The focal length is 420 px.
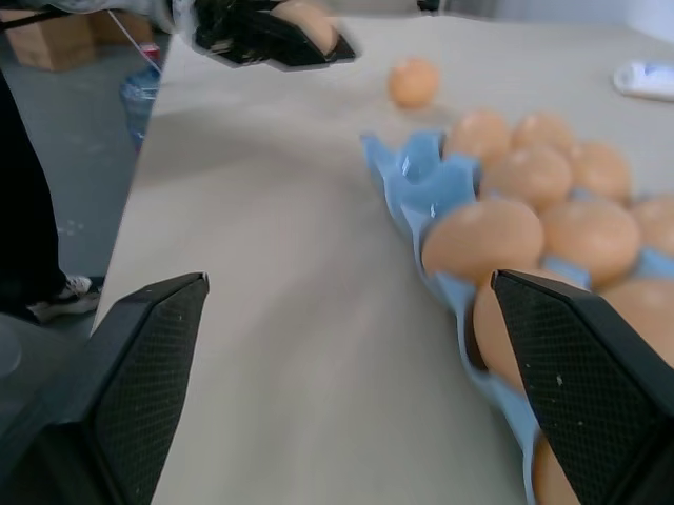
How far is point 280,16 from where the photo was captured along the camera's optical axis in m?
0.255

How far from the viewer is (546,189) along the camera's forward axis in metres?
0.209

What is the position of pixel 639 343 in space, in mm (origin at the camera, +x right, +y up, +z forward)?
(48, -14, 64)

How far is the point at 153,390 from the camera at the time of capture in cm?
6.9

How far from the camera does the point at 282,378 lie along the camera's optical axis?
175 mm

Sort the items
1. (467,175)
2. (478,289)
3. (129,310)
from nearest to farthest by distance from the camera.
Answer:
1. (129,310)
2. (478,289)
3. (467,175)

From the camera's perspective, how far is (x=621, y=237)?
17.6cm

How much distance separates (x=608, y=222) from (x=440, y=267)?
0.075 meters

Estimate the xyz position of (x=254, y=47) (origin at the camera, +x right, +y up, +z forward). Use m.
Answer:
(-0.051, 0.136, 0.275)

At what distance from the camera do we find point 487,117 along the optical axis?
0.849 feet

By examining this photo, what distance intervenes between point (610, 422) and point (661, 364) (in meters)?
0.012

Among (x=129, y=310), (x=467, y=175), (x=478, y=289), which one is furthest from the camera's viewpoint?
(x=467, y=175)

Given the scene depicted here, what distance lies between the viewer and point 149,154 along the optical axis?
0.302 meters

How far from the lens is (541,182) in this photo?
0.210 m

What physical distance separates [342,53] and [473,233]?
173 millimetres

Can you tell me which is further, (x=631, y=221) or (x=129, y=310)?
(x=631, y=221)

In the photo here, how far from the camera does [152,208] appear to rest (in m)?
0.258

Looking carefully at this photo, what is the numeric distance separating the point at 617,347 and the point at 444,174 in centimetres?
18.0

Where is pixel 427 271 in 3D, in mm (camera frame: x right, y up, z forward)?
(43, -9, 187)

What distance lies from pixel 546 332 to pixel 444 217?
0.375 ft

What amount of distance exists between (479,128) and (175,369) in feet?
0.768

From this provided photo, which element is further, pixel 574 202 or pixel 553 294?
pixel 574 202

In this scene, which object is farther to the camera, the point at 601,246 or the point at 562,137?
the point at 562,137
